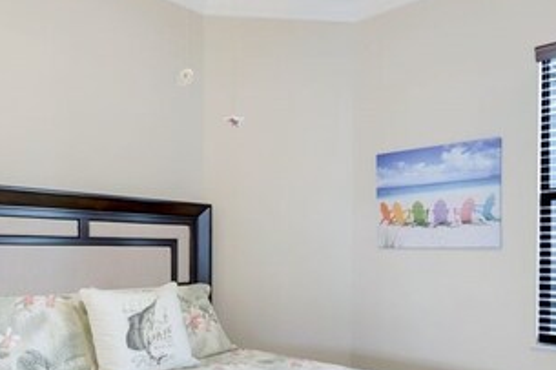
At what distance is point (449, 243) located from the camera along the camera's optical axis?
2.88 meters

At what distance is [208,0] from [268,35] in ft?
1.44

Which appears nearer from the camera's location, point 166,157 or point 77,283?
point 77,283

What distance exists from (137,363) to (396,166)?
1.86 metres

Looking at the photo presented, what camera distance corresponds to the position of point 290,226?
3.44 metres

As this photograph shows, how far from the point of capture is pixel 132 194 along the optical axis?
3.14 metres

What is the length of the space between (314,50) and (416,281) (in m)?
1.65

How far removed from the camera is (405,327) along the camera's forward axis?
9.96 ft

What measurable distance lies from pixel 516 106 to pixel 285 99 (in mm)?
1455

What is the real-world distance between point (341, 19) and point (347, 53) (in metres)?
0.22

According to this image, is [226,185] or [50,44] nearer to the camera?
[50,44]

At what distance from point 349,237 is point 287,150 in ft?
2.31

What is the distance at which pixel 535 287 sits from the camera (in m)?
2.52

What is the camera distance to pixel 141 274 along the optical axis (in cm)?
298

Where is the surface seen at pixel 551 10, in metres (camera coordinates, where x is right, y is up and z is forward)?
(1.38, 0.86, 2.66)

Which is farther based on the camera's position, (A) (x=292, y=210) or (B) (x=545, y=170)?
(A) (x=292, y=210)

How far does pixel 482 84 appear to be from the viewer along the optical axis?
9.41 ft

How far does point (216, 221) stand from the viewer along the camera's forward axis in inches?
136

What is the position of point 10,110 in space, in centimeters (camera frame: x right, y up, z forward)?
(-129, 34, 273)

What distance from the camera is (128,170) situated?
3.16m

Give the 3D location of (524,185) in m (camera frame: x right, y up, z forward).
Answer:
(1.28, 0.00, 2.63)
